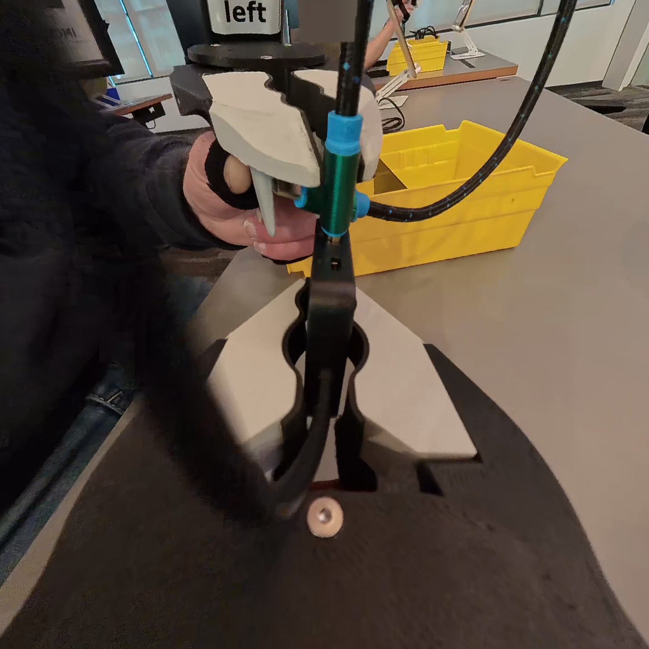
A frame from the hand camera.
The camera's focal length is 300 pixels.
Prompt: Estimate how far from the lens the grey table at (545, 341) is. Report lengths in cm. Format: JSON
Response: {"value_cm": 26.6}

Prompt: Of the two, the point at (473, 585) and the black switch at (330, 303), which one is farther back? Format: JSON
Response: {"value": "black switch at (330, 303)"}

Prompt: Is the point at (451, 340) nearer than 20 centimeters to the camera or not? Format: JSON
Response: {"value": false}

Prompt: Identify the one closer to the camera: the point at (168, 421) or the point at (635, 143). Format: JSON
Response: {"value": "point at (168, 421)"}

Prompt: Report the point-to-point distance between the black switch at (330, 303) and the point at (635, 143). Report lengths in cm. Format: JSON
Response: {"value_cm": 83.7}

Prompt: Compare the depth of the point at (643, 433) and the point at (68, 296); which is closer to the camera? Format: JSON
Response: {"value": "point at (643, 433)"}

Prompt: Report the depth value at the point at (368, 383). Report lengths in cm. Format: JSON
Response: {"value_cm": 8.0}

